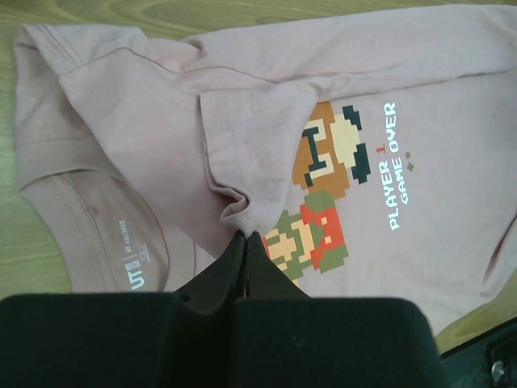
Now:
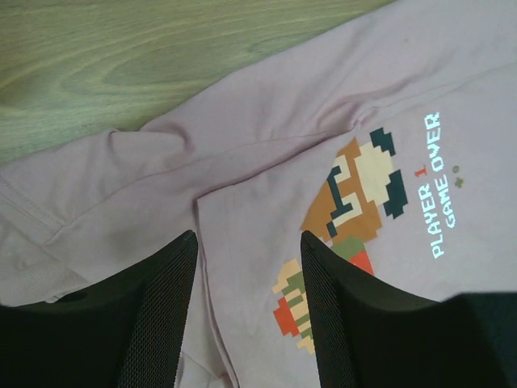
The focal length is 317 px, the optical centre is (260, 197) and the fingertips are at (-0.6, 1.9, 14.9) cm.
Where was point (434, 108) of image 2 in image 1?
[391, 99]
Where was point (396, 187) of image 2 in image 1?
[361, 157]
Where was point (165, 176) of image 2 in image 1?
[179, 76]
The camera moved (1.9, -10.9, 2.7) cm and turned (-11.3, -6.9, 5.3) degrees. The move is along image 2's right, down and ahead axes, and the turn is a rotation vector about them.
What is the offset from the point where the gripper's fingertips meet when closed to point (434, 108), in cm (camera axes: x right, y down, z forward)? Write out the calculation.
In image 1: (391, 99)
Lens distortion: small
Without the rotation = (391, 99) rotated by (11.3, 6.9, -5.3) degrees = (439, 0)
Disparity in y = 0 - 108 = -108 px
Pixels from centre = 0 - 197 = -197 px
Depth = (focal length * move down - pixels from centre * move ahead) / disparity = (317 * (-10.9) - (-197) * 2.7) / (-108) = (-3455.3 - (-531.9)) / (-108) = -2923.4 / (-108) = 27.1 cm
Right of the camera ≈ 15.0 cm
Down from the camera ≈ -7.7 cm
Offset = (right, down, depth) - fingertips = (15.0, -7.7, 27.1) - (-0.6, 1.9, 14.9) = (15.6, -9.6, 12.2) cm
Between the fingers? no
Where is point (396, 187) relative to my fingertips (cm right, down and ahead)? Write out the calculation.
In image 1: (361, 157)
Lens distortion: small
Without the rotation = (361, 157) rotated by (11.3, 6.9, -5.3) degrees = (404, 75)
Disparity in y = 75 - 187 = -112 px
Pixels from centre = 75 - 197 = -122 px
Depth = (focal length * move down - pixels from centre * move ahead) / disparity = (317 * (-10.9) - (-122) * 2.7) / (-112) = (-3455.3 - (-329.4)) / (-112) = -3125.9 / (-112) = 27.9 cm
Right of the camera = (x - centre x) * depth / focal length = (396 - 260) * 27.9 / 317 = 12.0 cm
Down from the camera = (y - centre y) * depth / focal length = (187 - 197) * 27.9 / 317 = -0.9 cm
Offset = (right, down, depth) - fingertips = (12.0, -0.9, 27.9) - (-0.6, 1.9, 14.9) = (12.6, -2.8, 13.0) cm
Between the fingers? no
